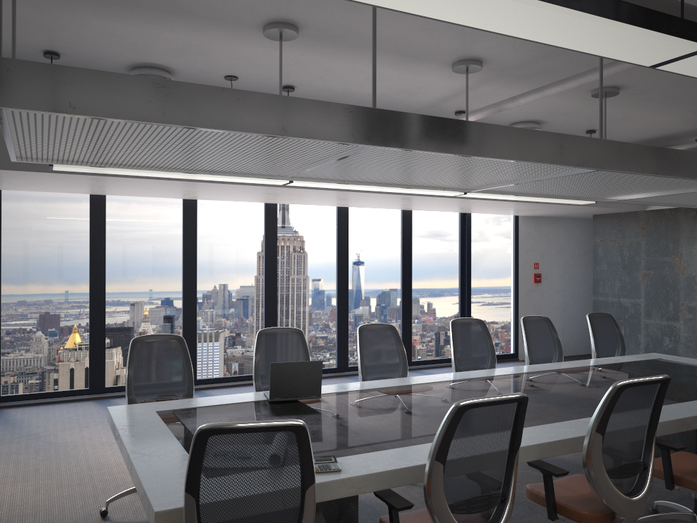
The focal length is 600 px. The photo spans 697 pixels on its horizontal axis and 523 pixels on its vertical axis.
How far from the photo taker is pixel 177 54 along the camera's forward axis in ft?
15.6

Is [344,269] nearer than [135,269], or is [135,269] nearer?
[135,269]

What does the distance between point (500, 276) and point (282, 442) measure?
8.79 meters

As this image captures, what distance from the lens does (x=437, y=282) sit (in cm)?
996

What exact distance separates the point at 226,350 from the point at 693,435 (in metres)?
5.69

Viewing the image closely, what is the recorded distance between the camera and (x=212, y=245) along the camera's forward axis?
326 inches

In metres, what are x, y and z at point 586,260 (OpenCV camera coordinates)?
(4.49, -0.02, 11.40)

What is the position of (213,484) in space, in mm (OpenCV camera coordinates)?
(-496, 819, 2218)

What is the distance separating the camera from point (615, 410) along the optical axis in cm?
303

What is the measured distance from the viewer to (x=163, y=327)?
7978 mm

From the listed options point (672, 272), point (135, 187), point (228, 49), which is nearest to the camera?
point (228, 49)

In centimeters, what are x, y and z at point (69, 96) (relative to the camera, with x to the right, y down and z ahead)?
(-111, -66, 240)

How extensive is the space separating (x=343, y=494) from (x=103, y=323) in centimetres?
583

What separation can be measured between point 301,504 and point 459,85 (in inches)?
171

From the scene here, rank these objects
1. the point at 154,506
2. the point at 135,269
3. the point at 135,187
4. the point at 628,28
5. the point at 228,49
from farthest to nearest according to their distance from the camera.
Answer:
the point at 135,269 > the point at 135,187 > the point at 228,49 > the point at 154,506 > the point at 628,28

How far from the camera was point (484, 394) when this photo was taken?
14.5 ft

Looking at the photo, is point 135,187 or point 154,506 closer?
point 154,506

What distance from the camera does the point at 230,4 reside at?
3.84 metres

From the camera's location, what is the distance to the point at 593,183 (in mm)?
4558

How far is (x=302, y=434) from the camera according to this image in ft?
7.06

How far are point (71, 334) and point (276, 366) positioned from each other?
14.7 ft

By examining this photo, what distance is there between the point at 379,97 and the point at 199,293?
3.81 m

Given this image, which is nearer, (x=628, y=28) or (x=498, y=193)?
(x=628, y=28)
